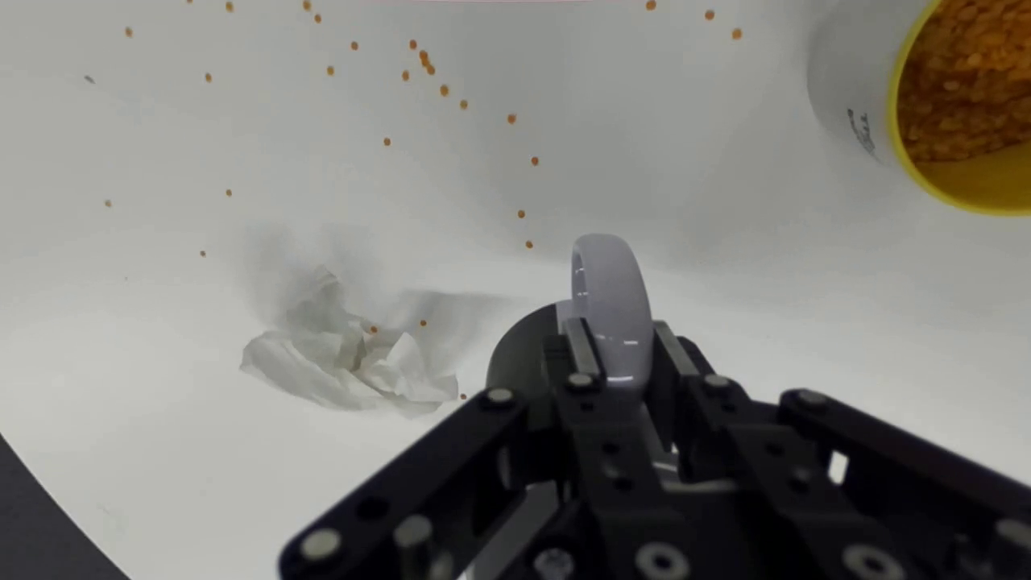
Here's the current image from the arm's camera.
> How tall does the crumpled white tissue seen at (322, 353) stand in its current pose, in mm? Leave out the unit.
58
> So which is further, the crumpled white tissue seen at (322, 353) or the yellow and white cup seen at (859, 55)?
crumpled white tissue
